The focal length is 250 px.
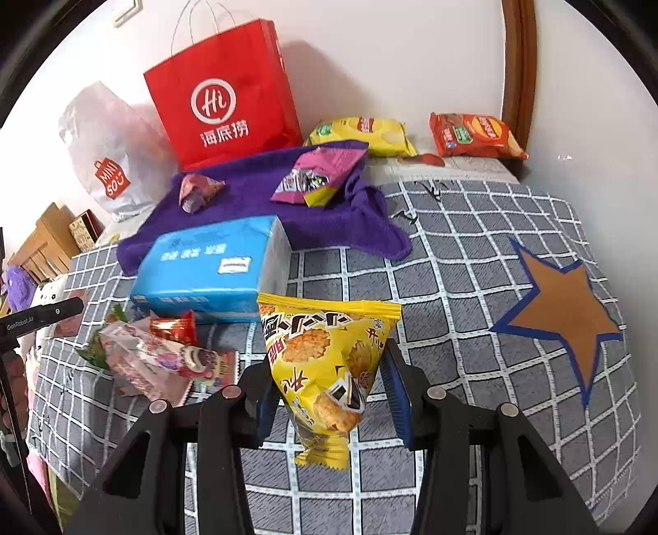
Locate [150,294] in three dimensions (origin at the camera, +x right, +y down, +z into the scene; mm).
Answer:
(-169, 13, 188)

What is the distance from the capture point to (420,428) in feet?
0.208

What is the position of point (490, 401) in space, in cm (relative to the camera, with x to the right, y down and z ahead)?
(11.3, 8.9, 14.4)

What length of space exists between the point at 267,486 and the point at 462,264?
0.844 feet

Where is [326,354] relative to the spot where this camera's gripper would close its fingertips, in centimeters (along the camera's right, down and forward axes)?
(-0.4, -1.1, -4.7)

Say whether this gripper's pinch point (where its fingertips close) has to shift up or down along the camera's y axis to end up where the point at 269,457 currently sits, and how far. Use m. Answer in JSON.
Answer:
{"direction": "down", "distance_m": 0.088}

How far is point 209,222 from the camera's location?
12.94 inches

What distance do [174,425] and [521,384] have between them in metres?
0.216

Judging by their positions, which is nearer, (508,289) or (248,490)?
(248,490)

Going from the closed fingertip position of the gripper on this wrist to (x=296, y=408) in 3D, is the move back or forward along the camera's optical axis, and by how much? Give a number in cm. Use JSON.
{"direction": "back", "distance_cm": 5.3}

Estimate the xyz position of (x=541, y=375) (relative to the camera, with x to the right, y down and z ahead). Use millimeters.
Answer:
(168, 77, 143)

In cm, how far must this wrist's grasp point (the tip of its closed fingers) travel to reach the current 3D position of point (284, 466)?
9.9

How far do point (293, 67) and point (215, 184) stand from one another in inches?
10.80

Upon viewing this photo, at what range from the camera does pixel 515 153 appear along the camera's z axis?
0.355 m

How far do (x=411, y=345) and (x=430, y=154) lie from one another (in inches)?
14.28

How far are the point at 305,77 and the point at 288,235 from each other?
14.26 inches

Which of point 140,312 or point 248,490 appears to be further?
point 140,312

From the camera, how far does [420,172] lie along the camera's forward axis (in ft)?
1.138

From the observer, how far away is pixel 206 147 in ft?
1.221

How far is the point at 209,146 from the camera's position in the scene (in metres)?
0.371

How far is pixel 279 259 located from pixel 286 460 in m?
0.165

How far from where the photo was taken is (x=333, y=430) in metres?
0.070

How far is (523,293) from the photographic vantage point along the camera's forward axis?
0.196m

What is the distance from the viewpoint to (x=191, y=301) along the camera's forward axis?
0.189 metres

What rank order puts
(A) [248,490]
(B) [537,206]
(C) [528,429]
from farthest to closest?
1. (B) [537,206]
2. (A) [248,490]
3. (C) [528,429]

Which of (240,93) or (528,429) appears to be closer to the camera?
(528,429)

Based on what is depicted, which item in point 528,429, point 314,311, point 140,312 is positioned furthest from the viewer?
point 140,312
